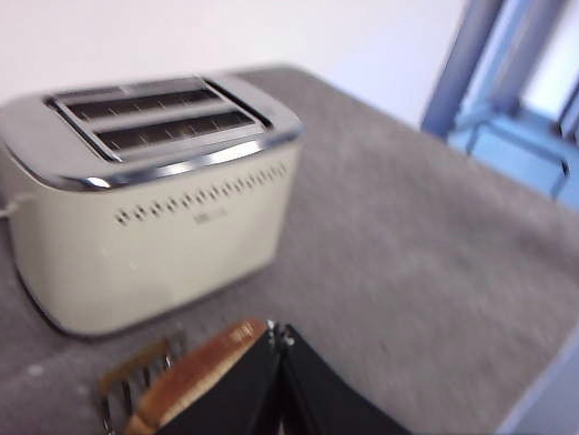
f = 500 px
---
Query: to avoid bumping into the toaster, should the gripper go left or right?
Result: right
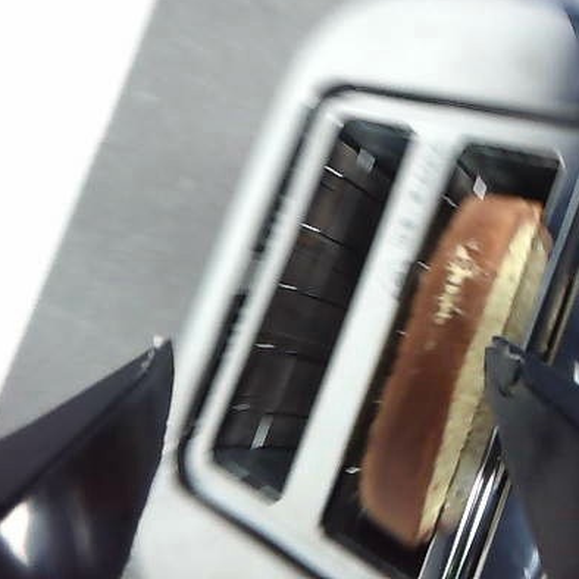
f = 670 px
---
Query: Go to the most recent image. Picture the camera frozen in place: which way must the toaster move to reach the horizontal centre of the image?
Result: left
